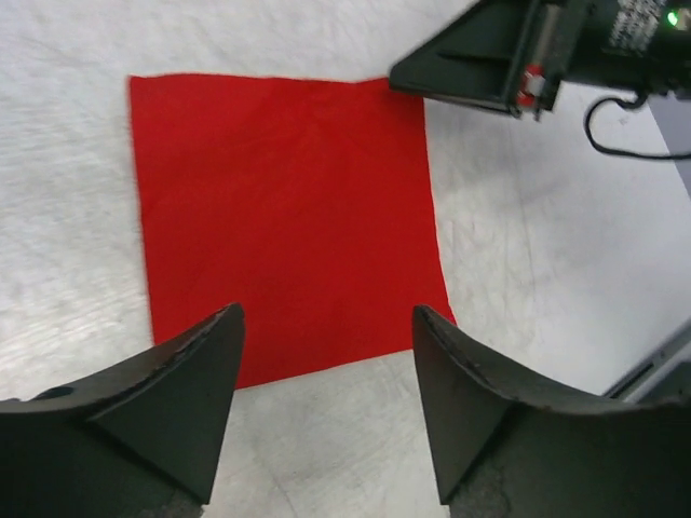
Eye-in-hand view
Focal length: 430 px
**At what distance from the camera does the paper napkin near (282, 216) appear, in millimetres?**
~279 mm.

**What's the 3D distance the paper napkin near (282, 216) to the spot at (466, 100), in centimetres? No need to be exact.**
~13 cm.

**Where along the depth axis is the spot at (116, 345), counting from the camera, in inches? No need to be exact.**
~9 in.

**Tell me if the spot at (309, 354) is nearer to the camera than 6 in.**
No.

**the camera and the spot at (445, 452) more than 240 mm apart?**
No.

